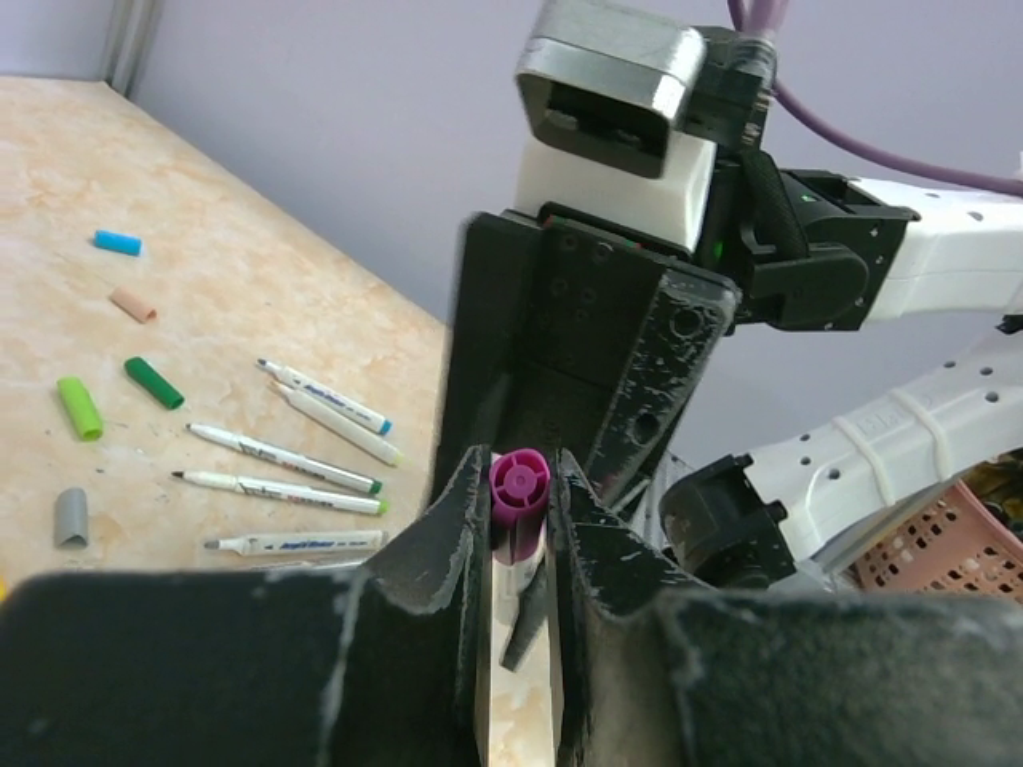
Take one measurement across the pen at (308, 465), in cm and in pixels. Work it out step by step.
Physical size ≈ 12.9 cm
Opposite edges: (187, 424), (379, 490)
Size in the image = sqrt((379 - 187)^2 + (490 - 424)^2) = 203 px
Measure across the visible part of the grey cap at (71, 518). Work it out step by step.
Physical size ≈ 3.0 cm
Opposite edges: (71, 488), (71, 548)
Size in the image = 548 - 488 = 60 px
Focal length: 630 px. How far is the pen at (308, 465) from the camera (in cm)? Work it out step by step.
Depth = focal length * physical size / size in the image = 630 * 12.9 / 203 = 40.0 cm
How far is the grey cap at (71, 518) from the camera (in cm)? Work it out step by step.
Depth = focal length * physical size / size in the image = 630 * 3.0 / 60 = 31.5 cm
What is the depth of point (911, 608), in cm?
3.3
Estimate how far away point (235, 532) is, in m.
0.357
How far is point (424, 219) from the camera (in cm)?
71.1
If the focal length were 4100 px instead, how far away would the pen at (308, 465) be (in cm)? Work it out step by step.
Depth = focal length * physical size / size in the image = 4100 * 12.9 / 203 = 260.5 cm
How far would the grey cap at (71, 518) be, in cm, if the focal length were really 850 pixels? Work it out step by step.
Depth = focal length * physical size / size in the image = 850 * 3.0 / 60 = 42.5 cm
